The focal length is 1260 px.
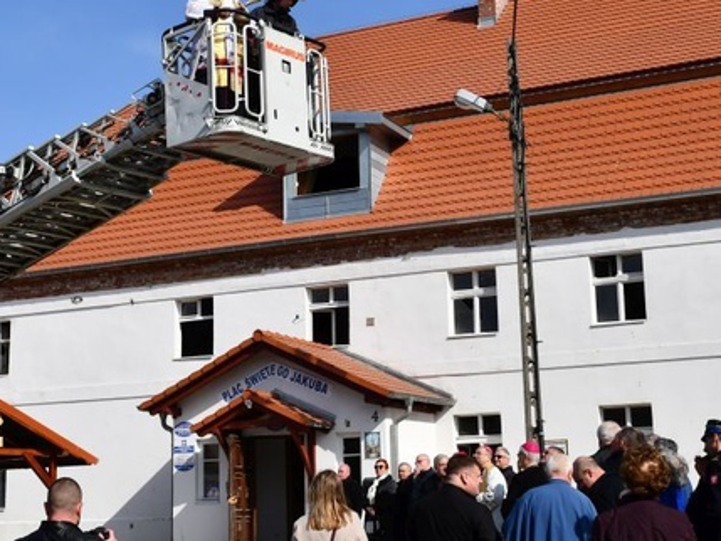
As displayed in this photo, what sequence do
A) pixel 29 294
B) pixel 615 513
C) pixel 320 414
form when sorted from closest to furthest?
pixel 615 513 < pixel 320 414 < pixel 29 294

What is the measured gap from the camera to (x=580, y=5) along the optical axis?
27545mm

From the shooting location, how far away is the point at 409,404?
22.2m

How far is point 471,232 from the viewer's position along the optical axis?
2380 centimetres

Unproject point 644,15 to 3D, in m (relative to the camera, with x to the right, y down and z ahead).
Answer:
(5.90, -5.30, 26.17)

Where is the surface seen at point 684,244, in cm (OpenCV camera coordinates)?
(570, -46, 2221)

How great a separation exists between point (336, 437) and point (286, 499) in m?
3.47

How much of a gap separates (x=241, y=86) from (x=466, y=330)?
13286 mm

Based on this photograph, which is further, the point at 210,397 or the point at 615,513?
the point at 210,397

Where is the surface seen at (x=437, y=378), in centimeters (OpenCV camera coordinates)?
(146, 205, 2378)

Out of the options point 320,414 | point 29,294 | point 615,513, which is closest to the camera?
point 615,513

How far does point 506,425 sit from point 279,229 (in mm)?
6264

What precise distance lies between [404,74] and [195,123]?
16.8 m

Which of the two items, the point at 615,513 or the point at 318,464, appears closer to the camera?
the point at 615,513

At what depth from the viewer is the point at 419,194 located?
24.7 metres

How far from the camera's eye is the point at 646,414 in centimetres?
2231

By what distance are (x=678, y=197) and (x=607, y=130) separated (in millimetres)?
2347

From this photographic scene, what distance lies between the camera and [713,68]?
23.3 m

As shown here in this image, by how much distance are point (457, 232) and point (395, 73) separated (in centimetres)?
552

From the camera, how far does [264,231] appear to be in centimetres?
2577

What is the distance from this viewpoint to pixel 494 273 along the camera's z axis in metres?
23.7

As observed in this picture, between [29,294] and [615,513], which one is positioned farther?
[29,294]

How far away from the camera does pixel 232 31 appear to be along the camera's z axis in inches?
451
